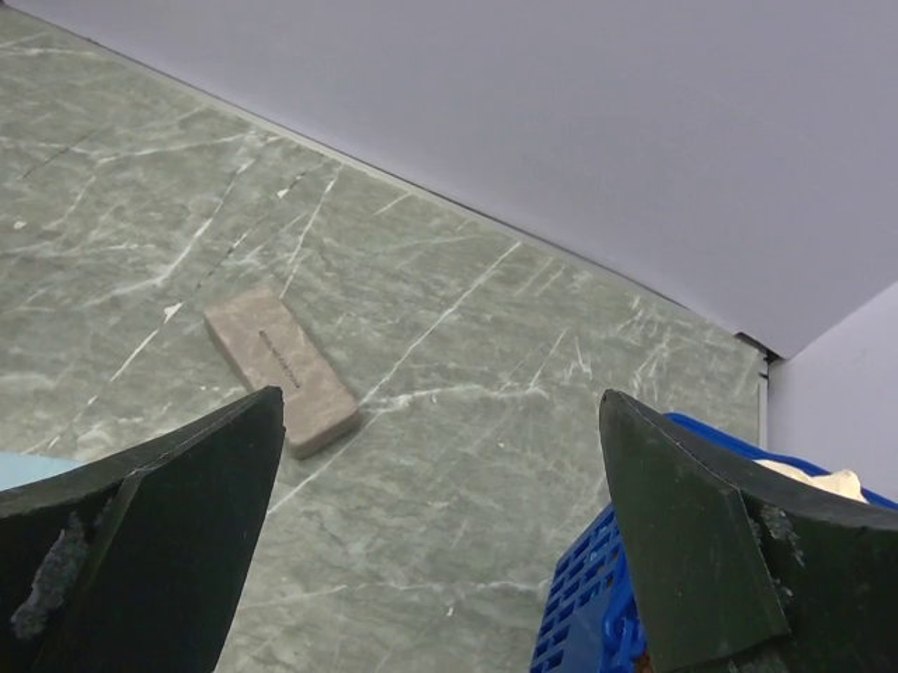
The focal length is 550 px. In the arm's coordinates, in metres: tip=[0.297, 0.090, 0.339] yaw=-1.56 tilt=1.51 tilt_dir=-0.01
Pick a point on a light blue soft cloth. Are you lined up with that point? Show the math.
Light blue soft cloth: at (20, 468)
Spot straight below the gripper: (357, 615)
Error right in the image: about -0.263 m
Error up in the image: about 0.087 m
Image right, in the arm's axes = (cos(yaw), sin(yaw)) = (cos(-1.56), sin(-1.56)) = (0.011, -1.000)
Image up, in the arm's axes = (-sin(yaw), cos(yaw)) = (1.000, 0.011)
Move = error right * image right + error up * image up = -0.263 * (0.011, -1.000) + 0.087 * (1.000, 0.011) = (0.084, 0.264) m
Target = tip + move = (0.297, 0.090) + (0.084, 0.264) = (0.381, 0.354) m
Length of the move = sqrt(0.084^2 + 0.264^2) = 0.277 m
Lined up (within 0.02 m)? 0.277 >= 0.02, so no
